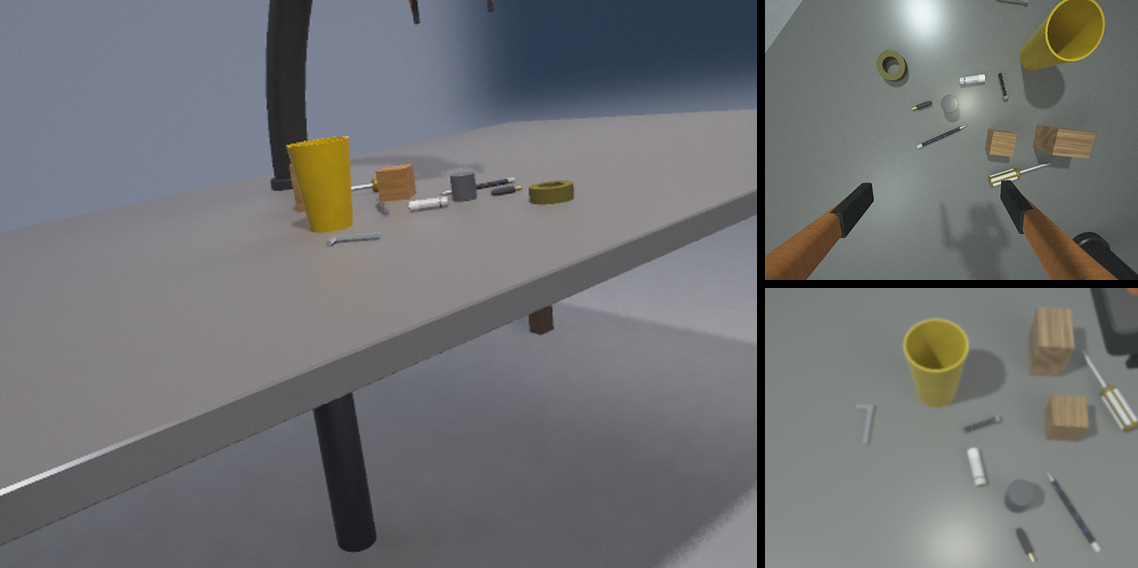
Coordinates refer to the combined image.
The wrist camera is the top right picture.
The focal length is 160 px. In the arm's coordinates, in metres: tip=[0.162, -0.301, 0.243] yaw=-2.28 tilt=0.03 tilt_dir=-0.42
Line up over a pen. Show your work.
Pen: pixel (940, 136)
Where the gripper would land: (946, 136)
Gap right in the picture ≈ -0.011 m
Gap up in the picture ≈ 0.000 m
Picture right, in the arm's axes = (cos(yaw), sin(yaw)) = (cos(-2.28), sin(-2.28)) = (-0.651, -0.759)
Picture up, in the arm's axes = (-sin(yaw), cos(yaw)) = (0.759, -0.651)
Move = gap right × picture right + gap up × picture up = -0.011 × (-0.651, -0.759) + 0.000 × (0.759, -0.651) = (0.007, 0.008) m
New position = tip + move = (0.162, -0.301) + (0.007, 0.008) = (0.169, -0.293) m
Length of the move = √(0.007² + 0.008²) = 0.011 m
Lined up already (within 0.02 m)? 0.011 < 0.02, so yes
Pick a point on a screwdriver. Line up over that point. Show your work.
Screwdriver: pixel (1011, 175)
Where the gripper would land: (946, 136)
Gap right in the picture ≈ 0.140 m
Gap up in the picture ≈ -0.082 m
Picture right, in the arm's axes = (cos(yaw), sin(yaw)) = (cos(-2.28), sin(-2.28)) = (-0.651, -0.759)
Picture up, in the arm's axes = (-sin(yaw), cos(yaw)) = (0.759, -0.651)
Move = gap right × picture right + gap up × picture up = 0.140 × (-0.651, -0.759) + (-0.082) × (0.759, -0.651) = (-0.153, -0.053) m
New position = tip + move = (0.162, -0.301) + (-0.153, -0.053) = (0.009, -0.354) m
Length of the move = √((-0.153)² + (-0.053)²) = 0.162 m
Lined up already (within 0.02 m)? 0.162 ≥ 0.02, so no
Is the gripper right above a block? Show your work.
Block: pixel (1000, 142)
Where the gripper would land: (946, 136)
Gap right in the picture ≈ 0.107 m
Gap up in the picture ≈ -0.006 m
Picture right, in the arm's axes = (cos(yaw), sin(yaw)) = (cos(-2.28), sin(-2.28)) = (-0.651, -0.759)
Picture up, in the arm's axes = (-sin(yaw), cos(yaw)) = (0.759, -0.651)
Move = gap right × picture right + gap up × picture up = 0.107 × (-0.651, -0.759) + (-0.006) × (0.759, -0.651) = (-0.074, -0.077) m
New position = tip + move = (0.162, -0.301) + (-0.074, -0.077) = (0.088, -0.378) m
Length of the move = √((-0.074)² + (-0.077)²) = 0.107 m
Lined up (within 0.02 m)? 0.107 ≥ 0.02, so no
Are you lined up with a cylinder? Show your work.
Cylinder: pixel (949, 104)
Where the gripper would land: (946, 136)
Gap right in the picture ≈ 0.009 m
Gap up in the picture ≈ 0.068 m
Picture right, in the arm's axes = (cos(yaw), sin(yaw)) = (cos(-2.28), sin(-2.28)) = (-0.651, -0.759)
Picture up, in the arm's axes = (-sin(yaw), cos(yaw)) = (0.759, -0.651)
Move = gap right × picture right + gap up × picture up = 0.009 × (-0.651, -0.759) + 0.068 × (0.759, -0.651) = (0.046, -0.051) m
New position = tip + move = (0.162, -0.301) + (0.046, -0.051) = (0.208, -0.352) m
Length of the move = √(0.046² + (-0.051)²) = 0.069 m
Lined up (within 0.02 m)? 0.069 ≥ 0.02, so no
